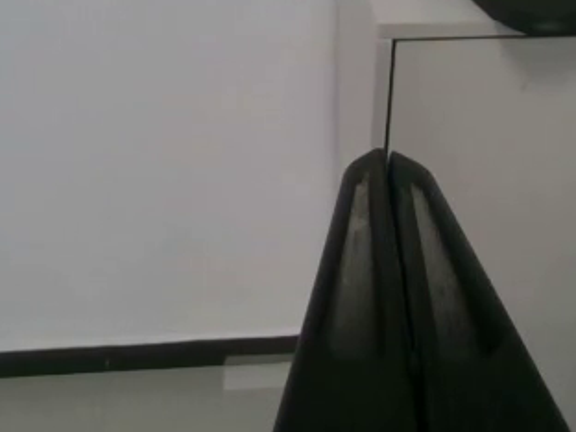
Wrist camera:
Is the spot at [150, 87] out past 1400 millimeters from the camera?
no
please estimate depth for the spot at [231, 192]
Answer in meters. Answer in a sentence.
In camera coordinates, the spot at [231, 192] has a depth of 0.691 meters.
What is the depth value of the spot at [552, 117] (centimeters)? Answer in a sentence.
From the viewpoint of this photo, the spot at [552, 117] is 32.7 centimeters away.
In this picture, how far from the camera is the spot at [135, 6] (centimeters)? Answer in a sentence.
The spot at [135, 6] lies at roughly 54.5 centimeters from the camera.
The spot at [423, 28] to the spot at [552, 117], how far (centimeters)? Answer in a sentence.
The Euclidean distance from the spot at [423, 28] to the spot at [552, 117] measures 10.0 centimeters.
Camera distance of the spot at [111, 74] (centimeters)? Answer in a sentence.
The range from the camera to the spot at [111, 74] is 59.1 centimeters.
